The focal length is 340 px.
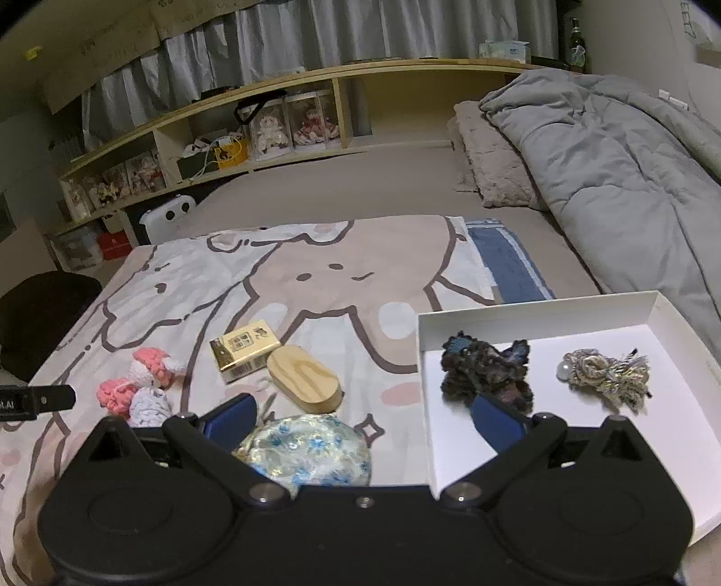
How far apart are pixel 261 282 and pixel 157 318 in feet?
0.59

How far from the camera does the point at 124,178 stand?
1158mm

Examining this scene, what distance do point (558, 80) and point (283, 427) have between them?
89.1cm

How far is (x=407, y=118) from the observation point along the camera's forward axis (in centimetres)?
114.0

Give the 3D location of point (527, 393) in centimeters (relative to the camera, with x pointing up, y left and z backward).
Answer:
(-7.1, -13.9, -26.4)

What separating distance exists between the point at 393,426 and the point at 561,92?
29.95 inches

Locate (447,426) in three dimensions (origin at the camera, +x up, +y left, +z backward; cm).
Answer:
(-9.9, -6.8, -27.4)

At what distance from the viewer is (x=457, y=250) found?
1.547 feet

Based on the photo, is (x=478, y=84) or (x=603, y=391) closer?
(x=603, y=391)

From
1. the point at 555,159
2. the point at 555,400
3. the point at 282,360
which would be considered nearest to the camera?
the point at 555,400

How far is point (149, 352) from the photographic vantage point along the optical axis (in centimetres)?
32.8

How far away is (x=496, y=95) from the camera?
24.10 inches

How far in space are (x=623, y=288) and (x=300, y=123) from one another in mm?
1107

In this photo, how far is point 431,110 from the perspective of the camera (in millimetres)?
1107

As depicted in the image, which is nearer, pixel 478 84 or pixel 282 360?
pixel 282 360

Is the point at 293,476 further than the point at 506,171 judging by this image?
No

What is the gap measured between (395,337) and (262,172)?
0.89 metres

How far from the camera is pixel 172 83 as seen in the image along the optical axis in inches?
41.41

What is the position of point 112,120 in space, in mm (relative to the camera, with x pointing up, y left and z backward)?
(956, 1278, -1090)

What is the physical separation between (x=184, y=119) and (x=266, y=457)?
1.42 m

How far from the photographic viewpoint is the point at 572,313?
317 millimetres

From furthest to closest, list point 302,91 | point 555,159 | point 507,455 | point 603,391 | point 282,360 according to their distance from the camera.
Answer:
point 302,91, point 555,159, point 282,360, point 603,391, point 507,455

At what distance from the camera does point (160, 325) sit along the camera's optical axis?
0.43 metres
